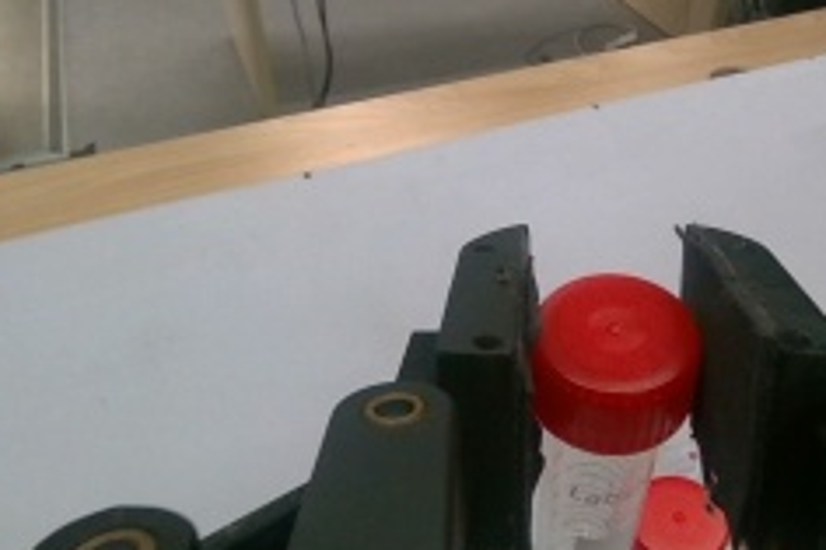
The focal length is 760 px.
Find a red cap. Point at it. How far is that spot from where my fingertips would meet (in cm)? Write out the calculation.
Where the fingertips would meet: at (595, 294), depth ≈ 11.2 cm
Red cap: at (617, 334), depth ≈ 9.8 cm
Ahead = object depth − fingertip depth = 9.8 − 11.2 = -1.4 cm
Right of the fingertips ≈ 0.2 cm
Down from the fingertips ≈ 0.5 cm
Total distance = √(ahead² + right² + down²) = √((-1.4)² + 0.2² + 0.5²) = 1.5 cm
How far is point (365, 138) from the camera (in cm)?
50.9
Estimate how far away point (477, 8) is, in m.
2.192
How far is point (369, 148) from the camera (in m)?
0.500
